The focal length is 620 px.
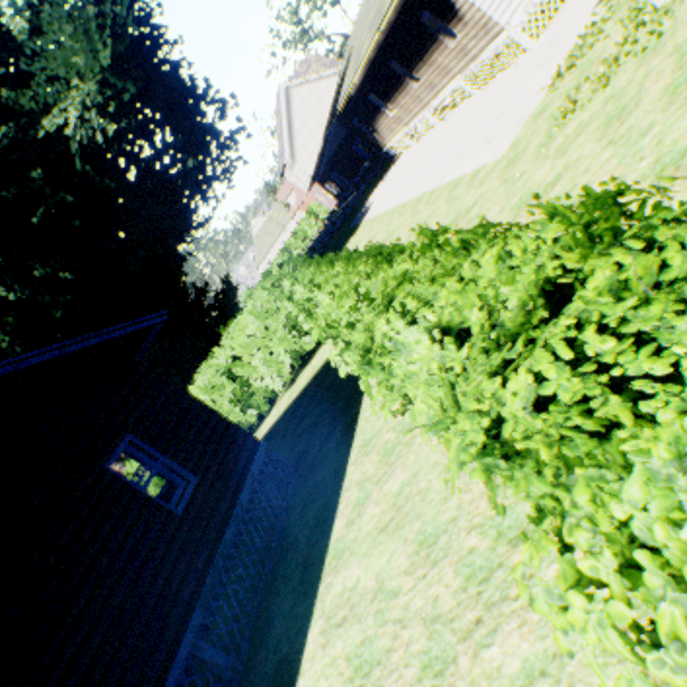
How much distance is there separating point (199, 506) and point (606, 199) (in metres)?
9.67

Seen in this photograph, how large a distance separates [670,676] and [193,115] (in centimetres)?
3501

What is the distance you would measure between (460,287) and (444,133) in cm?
2469

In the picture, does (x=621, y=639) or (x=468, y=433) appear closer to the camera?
(x=621, y=639)

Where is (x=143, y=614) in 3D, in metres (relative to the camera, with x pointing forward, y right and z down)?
(8.97, -3.04, 4.07)

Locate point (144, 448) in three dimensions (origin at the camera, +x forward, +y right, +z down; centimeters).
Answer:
(1135, -378, 199)

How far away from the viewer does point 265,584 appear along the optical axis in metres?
10.9

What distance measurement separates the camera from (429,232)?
17.9 feet

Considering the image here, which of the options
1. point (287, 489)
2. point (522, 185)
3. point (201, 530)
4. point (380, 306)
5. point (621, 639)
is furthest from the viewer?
point (287, 489)

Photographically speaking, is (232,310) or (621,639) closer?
(621,639)

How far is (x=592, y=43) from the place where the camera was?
1440cm

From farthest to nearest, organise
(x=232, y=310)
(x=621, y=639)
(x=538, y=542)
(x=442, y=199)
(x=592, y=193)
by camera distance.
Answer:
(x=232, y=310), (x=442, y=199), (x=592, y=193), (x=538, y=542), (x=621, y=639)

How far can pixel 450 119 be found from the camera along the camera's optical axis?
92.4 ft

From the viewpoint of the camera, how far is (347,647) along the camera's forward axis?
713 centimetres

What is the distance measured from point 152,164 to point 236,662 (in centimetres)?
2742

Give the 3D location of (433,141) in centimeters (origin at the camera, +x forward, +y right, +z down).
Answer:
(2900, 386, -909)

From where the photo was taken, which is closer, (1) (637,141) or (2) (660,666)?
(2) (660,666)

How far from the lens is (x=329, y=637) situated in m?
7.64

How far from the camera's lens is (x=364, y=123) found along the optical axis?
119 feet

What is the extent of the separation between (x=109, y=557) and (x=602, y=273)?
346 inches

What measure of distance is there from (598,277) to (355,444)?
29.4 feet

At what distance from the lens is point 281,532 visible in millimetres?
12083

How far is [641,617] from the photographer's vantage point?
4.18m
